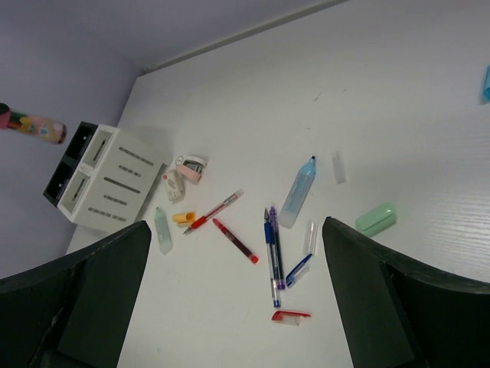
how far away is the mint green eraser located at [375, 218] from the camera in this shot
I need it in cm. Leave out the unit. 33.2
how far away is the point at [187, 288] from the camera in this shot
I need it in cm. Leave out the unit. 48.2
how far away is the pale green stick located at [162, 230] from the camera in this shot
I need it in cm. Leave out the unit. 56.3
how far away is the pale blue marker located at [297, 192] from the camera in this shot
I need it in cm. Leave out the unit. 41.3
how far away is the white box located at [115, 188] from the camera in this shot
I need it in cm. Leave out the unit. 56.8
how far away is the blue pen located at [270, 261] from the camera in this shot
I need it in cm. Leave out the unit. 40.5
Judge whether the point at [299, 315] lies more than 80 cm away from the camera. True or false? False.
